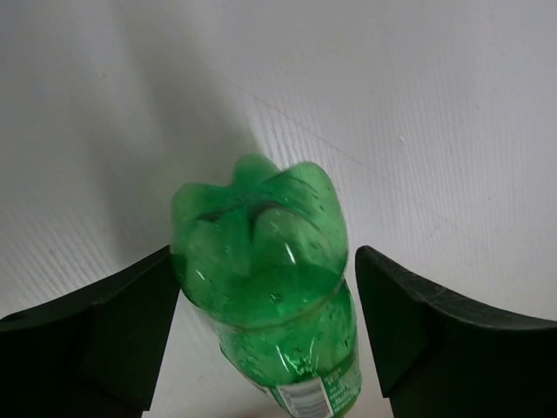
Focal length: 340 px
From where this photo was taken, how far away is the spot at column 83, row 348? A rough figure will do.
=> 8 cm.
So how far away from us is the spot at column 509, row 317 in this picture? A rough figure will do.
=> 7 cm.
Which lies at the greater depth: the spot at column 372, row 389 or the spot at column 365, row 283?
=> The spot at column 372, row 389.
